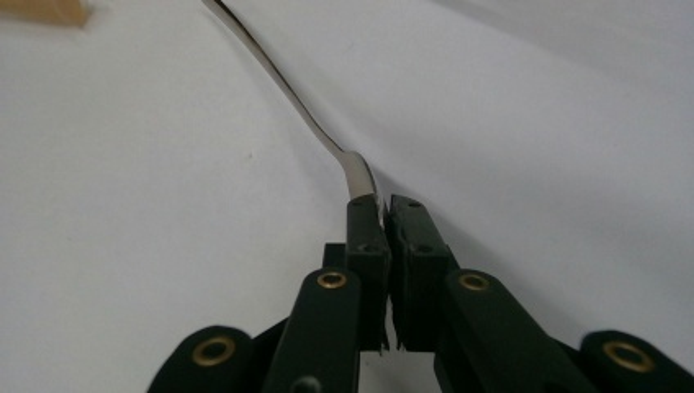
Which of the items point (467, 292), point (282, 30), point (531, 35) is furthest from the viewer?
point (282, 30)

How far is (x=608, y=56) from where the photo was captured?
0.462ft

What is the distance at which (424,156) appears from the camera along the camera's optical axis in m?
0.133

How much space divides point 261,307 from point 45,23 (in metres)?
0.207

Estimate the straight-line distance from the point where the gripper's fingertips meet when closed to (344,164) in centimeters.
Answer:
2.7

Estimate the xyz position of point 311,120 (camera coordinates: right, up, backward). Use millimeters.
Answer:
(-14, 31, -146)

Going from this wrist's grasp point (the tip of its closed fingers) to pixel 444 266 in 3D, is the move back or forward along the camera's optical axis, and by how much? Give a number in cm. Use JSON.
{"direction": "back", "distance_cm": 4.0}

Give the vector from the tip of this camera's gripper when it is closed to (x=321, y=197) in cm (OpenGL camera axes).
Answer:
(-1.7, 0.6, -0.4)

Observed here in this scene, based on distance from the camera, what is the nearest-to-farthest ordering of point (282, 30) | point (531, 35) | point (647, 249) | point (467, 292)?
point (467, 292) → point (647, 249) → point (531, 35) → point (282, 30)

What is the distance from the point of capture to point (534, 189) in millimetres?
122

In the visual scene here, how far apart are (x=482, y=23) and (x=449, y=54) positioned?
0.023 meters

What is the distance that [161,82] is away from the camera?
0.166 m

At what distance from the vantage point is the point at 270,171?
0.455ft

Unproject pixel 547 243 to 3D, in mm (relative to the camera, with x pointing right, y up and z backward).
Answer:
(65, -15, -115)

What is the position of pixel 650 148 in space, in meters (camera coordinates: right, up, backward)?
(0.106, 0.017, -0.123)

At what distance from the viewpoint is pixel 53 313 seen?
12.6 centimetres

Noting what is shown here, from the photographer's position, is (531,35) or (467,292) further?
(531,35)

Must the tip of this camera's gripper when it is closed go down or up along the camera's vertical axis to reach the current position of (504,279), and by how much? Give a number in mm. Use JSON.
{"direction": "down", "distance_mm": 20}

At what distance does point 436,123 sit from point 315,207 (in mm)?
59

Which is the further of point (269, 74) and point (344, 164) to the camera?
point (269, 74)

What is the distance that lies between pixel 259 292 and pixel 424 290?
66 millimetres

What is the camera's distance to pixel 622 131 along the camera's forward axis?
127mm

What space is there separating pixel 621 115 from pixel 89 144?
0.216 meters

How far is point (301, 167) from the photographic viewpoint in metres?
0.137

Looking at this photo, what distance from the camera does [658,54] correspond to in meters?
0.138

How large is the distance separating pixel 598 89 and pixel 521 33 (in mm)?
39
